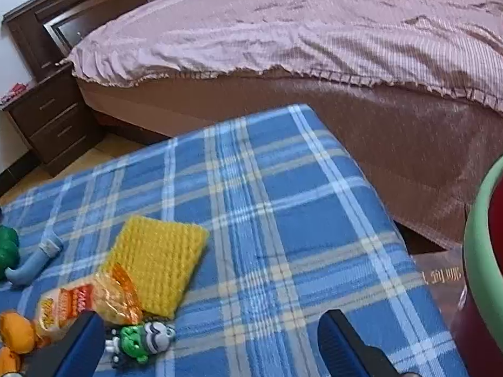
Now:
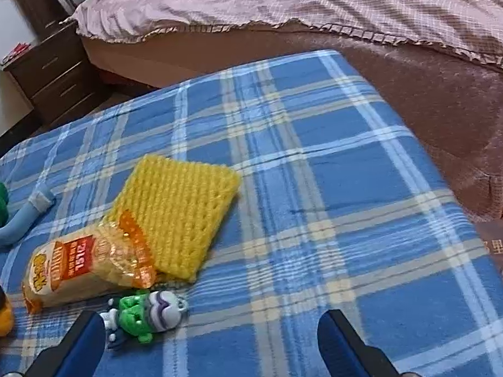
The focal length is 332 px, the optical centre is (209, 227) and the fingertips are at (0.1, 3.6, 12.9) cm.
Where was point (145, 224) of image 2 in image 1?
[133, 274]
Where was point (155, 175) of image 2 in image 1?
[140, 233]
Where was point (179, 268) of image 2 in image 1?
[160, 308]
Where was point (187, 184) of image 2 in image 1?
[165, 240]
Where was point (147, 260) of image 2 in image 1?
[135, 303]
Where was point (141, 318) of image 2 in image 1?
[139, 343]
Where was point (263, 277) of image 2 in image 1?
[233, 310]
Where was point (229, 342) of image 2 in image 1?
[207, 360]
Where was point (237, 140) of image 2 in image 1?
[216, 195]
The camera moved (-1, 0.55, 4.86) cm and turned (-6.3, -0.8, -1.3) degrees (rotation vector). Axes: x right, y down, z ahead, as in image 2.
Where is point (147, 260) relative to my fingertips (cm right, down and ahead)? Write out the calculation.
In image 1: (135, 303)
Lens distortion: small
Without the rotation = (135, 303) rotated by (6.3, 0.8, 1.3) degrees = (140, 264)
Parallax in x = 140 - 147 = -7 px, too small to triangulate
Estimated depth ~ 17.6 cm
Right of the camera = (x - centre x) * depth / focal length = (147 - 209) * 17.6 / 332 = -3.3 cm
Down from the camera = (y - centre y) * depth / focal length = (260 - 227) * 17.6 / 332 = 1.7 cm
From the fingertips = (right, down, depth) - fingertips = (-3.3, 1.7, 17.6) - (0.1, 3.6, 12.9) = (-3.4, -1.9, 4.7) cm
Would the fingertips close on that exact spot? no
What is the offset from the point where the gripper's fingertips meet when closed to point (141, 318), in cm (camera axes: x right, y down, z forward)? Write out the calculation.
In image 1: (139, 343)
Lens distortion: too large to triangulate
Estimated depth ~ 15.6 cm
Right of the camera ~ -3.3 cm
Down from the camera ~ 4.5 cm
From the fingertips = (right, down, depth) - fingertips = (-3.3, 4.5, 15.6) - (0.1, 3.6, 12.9) = (-3.4, 0.9, 2.7) cm
Would the fingertips close on that exact spot? no
